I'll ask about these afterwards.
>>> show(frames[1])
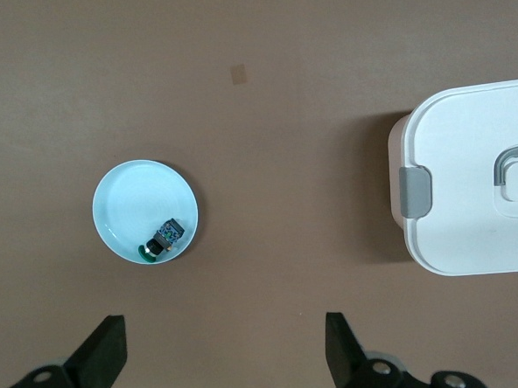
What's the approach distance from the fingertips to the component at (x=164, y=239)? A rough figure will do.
around 16 in
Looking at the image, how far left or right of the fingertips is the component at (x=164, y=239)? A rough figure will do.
left 5 in
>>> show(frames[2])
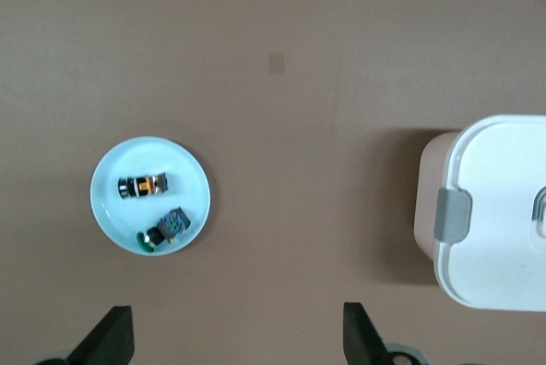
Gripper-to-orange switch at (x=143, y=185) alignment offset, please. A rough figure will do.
left 7 in, then up 1 in
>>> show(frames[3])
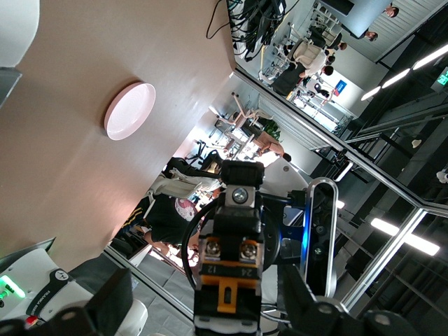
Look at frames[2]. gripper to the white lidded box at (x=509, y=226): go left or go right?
right
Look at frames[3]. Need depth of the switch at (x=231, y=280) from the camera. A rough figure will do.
around 6 in
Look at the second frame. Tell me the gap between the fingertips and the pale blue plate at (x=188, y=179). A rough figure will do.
around 16 in
